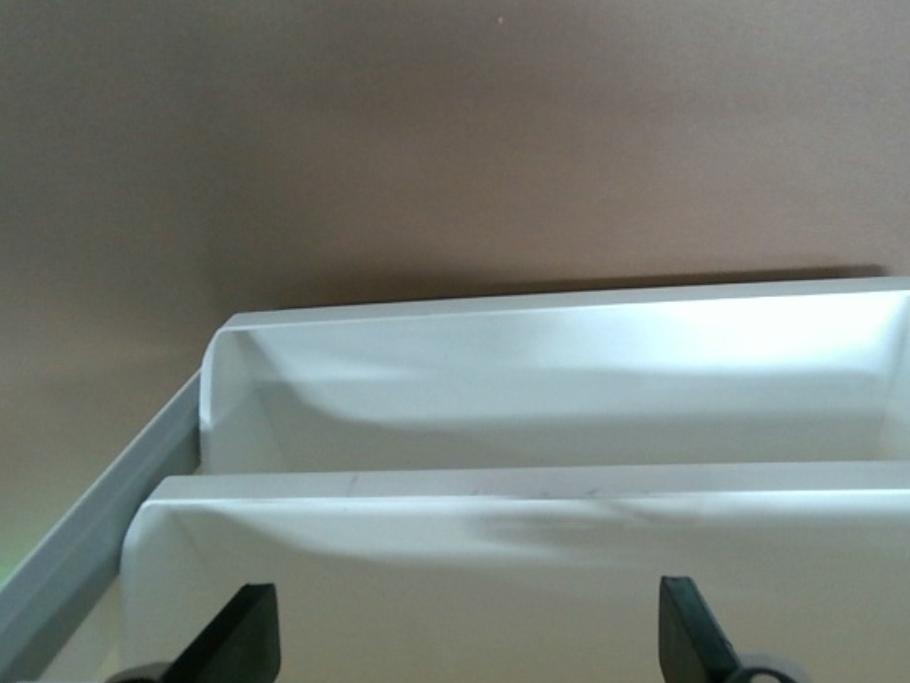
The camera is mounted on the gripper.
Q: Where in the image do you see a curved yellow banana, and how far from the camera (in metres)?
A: not in the image
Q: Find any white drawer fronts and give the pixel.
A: [571, 511]
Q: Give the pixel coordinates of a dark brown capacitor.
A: not in view
